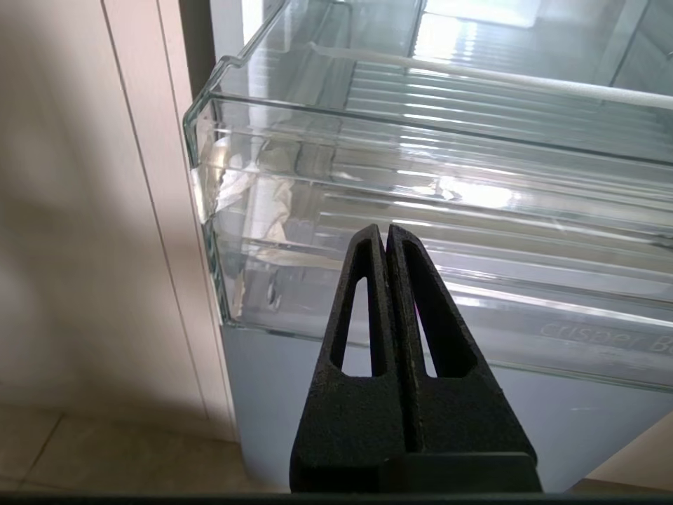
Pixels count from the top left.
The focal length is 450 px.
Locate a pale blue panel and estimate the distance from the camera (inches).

[289, 392], 27.0 inches

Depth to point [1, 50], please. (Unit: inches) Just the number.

17.8

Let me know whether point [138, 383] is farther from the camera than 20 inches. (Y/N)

Y.

